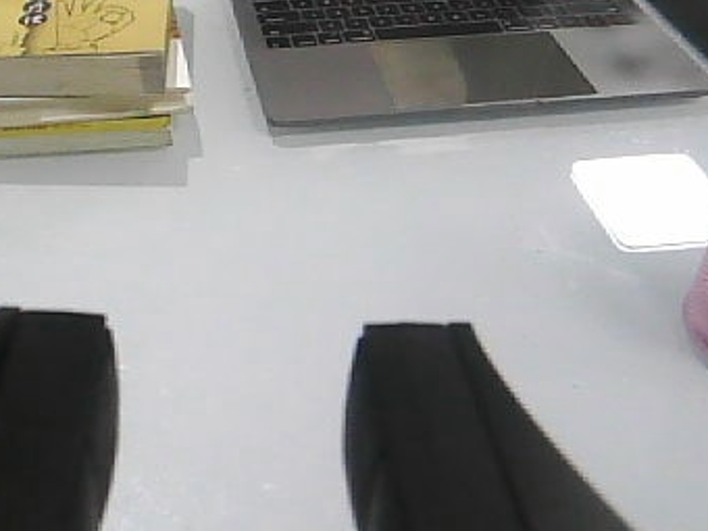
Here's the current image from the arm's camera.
> So how far away from us is the spot at pixel (484, 330) in this picture?
Options: 34.0 inches | 55.5 inches | 20.8 inches | 12.7 inches
20.8 inches
> So how far away from us is the spot at pixel (471, 392) in this picture?
Options: 8.2 inches | 4.2 inches
4.2 inches
> So how far away from us is the spot at pixel (425, 523) in this picture?
Options: 3.3 inches | 7.1 inches
3.3 inches
> So how far away from us is the spot at pixel (619, 186) in this picture?
Options: 108.6 inches | 40.5 inches | 24.7 inches | 66.3 inches
24.7 inches
